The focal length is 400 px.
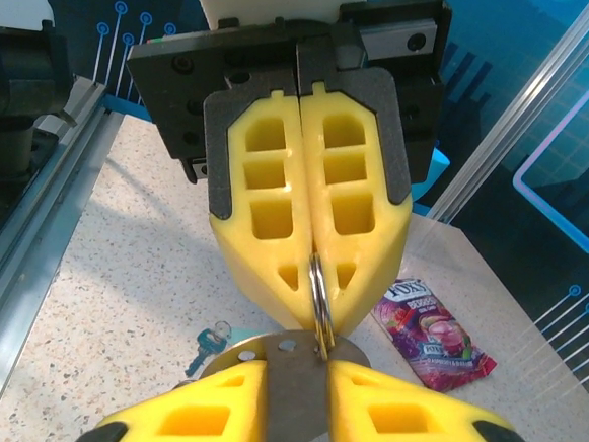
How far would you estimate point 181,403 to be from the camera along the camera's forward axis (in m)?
0.070

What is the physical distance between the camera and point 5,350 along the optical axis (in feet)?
0.887

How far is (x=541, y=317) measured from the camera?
2.168 feet

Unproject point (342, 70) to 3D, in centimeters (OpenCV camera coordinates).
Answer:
(1.4, -4.4, 11.7)

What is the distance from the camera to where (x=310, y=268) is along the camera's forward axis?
95 mm

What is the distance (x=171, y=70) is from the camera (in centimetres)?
12.5

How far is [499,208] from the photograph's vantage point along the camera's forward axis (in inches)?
31.74

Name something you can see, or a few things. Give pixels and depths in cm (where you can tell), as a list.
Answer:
- keyring [319,282]
- flat silvery tag [297,392]: 9.9 cm
- small teal-headed key [210,343]: 34.5 cm
- purple snack packet [434,334]: 45.5 cm

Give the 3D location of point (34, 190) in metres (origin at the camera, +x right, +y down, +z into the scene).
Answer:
(-0.262, -0.031, 0.395)

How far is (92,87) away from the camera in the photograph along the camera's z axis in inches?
24.77

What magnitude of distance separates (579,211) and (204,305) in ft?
2.086

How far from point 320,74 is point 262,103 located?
0.063ft

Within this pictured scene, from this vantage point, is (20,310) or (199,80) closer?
(199,80)

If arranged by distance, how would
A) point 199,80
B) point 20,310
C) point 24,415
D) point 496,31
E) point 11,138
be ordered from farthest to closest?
1. point 496,31
2. point 11,138
3. point 20,310
4. point 24,415
5. point 199,80

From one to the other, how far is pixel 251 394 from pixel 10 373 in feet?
0.884

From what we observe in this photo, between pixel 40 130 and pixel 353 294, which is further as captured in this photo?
pixel 40 130

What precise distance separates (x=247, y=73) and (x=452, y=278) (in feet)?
2.052

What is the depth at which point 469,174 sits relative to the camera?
33.59 inches
